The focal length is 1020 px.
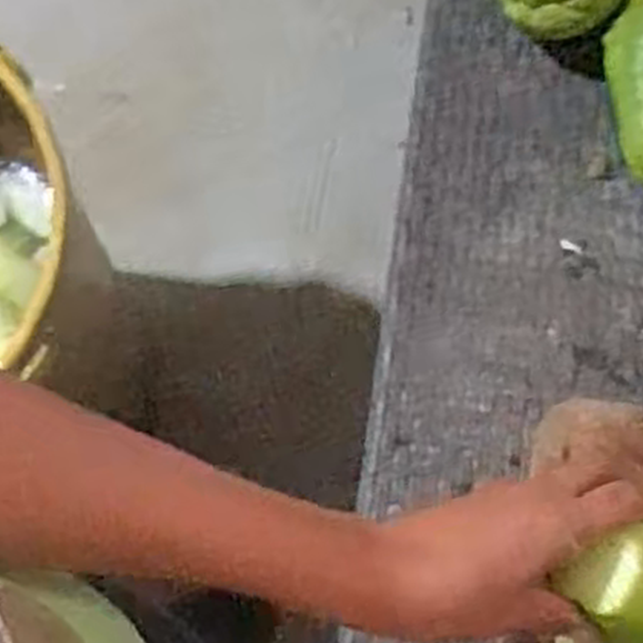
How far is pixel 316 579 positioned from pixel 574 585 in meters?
0.122

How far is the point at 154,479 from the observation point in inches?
15.82

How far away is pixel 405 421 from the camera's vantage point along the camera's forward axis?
64.4 cm

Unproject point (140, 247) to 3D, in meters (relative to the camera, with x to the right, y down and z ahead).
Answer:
(-0.270, -0.109, 1.591)

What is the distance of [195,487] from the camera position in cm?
40.8

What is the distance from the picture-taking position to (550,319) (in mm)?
656

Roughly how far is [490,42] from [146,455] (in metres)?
0.438

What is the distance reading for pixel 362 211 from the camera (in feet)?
5.027

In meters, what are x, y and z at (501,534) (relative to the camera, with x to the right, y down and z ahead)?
(0.079, 0.093, 0.432)

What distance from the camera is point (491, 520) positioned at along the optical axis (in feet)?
1.440

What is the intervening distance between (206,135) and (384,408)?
1.072m

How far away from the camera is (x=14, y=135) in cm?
114.5

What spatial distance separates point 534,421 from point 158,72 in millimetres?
1213

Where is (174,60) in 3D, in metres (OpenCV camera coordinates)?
(-0.228, -0.409, 1.674)

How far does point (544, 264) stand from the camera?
2.196 ft

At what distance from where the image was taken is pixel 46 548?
1.263 ft
